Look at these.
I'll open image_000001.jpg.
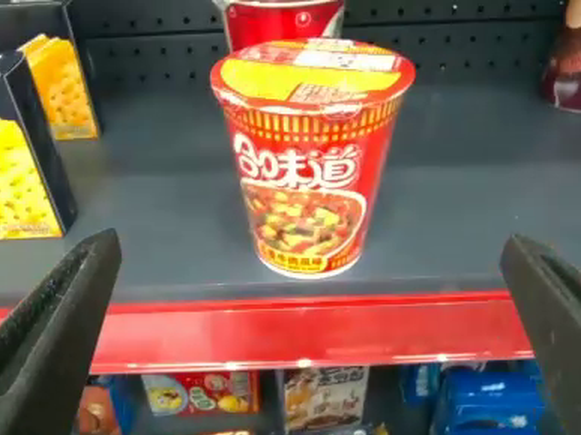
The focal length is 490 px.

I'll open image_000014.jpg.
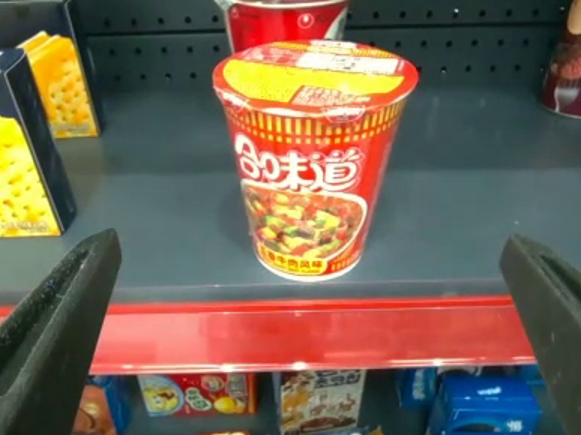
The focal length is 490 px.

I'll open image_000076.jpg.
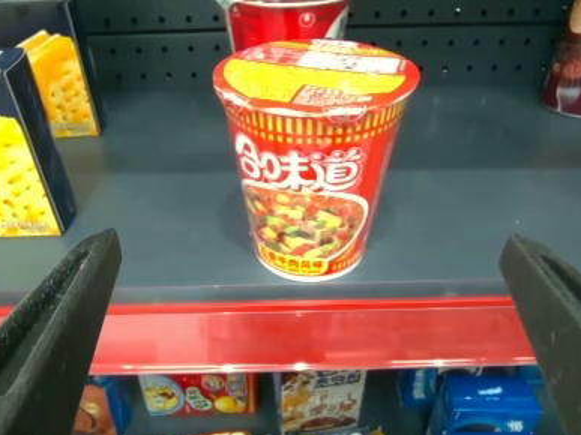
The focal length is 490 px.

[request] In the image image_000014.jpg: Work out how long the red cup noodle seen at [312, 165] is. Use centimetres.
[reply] 11.2cm, roughly.
